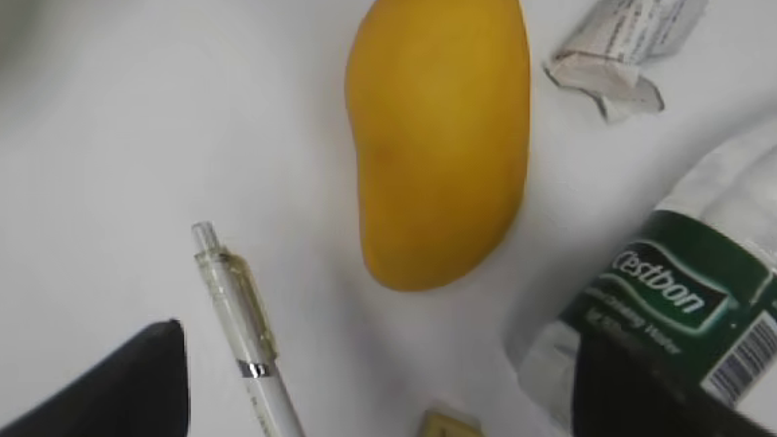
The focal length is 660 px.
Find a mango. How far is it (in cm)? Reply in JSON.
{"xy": [438, 62], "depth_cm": 20.6}
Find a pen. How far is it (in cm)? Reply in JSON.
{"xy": [226, 276], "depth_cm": 24.8}
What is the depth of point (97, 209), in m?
0.256
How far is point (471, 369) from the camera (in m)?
0.256
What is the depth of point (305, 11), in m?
0.262
